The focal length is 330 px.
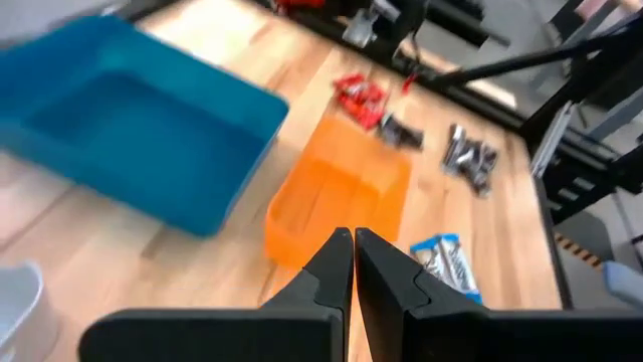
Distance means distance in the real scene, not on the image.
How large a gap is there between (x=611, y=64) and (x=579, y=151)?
20.8 cm

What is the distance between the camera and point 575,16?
3.348m

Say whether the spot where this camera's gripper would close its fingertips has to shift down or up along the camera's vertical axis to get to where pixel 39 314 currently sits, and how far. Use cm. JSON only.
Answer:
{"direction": "down", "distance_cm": 6.4}

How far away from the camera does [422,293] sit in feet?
0.207

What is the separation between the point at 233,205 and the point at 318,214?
0.107 m

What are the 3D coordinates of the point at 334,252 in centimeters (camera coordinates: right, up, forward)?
(0.2, -1.8, 8.4)

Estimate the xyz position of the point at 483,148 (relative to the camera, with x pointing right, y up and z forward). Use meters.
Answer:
(0.290, 0.065, 0.589)

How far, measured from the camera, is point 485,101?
27.71 inches

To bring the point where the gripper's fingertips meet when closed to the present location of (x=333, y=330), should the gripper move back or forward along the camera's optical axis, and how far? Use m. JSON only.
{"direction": "back", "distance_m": 0.074}

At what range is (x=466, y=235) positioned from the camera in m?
0.455

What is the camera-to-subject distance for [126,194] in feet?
0.965

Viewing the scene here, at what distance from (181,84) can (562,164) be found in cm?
75.5

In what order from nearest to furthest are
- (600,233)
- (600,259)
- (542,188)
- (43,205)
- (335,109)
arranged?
1. (43,205)
2. (335,109)
3. (542,188)
4. (600,259)
5. (600,233)

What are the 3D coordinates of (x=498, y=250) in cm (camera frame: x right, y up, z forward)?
(24.7, -9.4, 45.8)

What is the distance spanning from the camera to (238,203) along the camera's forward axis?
0.365m

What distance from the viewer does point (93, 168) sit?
27.6 centimetres

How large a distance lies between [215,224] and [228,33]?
1.320 feet

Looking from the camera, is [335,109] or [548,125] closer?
[335,109]

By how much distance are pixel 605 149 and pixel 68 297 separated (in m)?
1.007

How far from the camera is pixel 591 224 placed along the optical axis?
2.053 m

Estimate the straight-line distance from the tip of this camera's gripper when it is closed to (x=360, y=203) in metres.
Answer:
0.318

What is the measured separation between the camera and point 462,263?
40.8cm

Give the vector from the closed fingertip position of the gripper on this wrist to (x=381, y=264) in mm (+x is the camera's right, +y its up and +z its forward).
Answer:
(3, 0, -33)

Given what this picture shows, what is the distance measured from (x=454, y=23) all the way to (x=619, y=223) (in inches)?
87.37

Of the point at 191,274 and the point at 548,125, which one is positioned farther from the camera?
the point at 548,125

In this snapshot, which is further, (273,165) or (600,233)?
(600,233)

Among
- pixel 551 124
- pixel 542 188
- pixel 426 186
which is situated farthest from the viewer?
pixel 551 124
